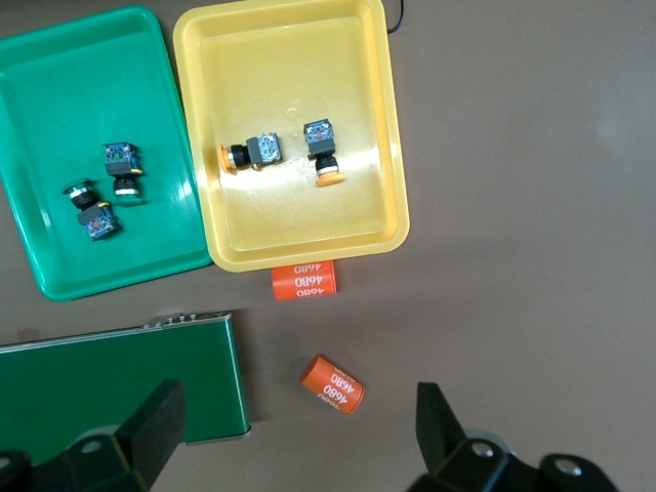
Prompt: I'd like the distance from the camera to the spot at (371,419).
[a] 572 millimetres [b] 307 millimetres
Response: a

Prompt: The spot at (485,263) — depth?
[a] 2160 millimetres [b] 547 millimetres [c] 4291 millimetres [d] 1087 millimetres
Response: b

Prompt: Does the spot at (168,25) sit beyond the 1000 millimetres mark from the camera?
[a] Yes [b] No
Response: b

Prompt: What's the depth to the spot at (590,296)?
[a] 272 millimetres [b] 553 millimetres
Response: b

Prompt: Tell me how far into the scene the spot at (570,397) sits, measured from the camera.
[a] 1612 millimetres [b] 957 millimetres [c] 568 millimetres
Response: c

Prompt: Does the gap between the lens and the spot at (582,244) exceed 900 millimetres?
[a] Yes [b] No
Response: b

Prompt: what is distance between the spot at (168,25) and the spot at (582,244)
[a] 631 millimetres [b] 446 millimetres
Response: a

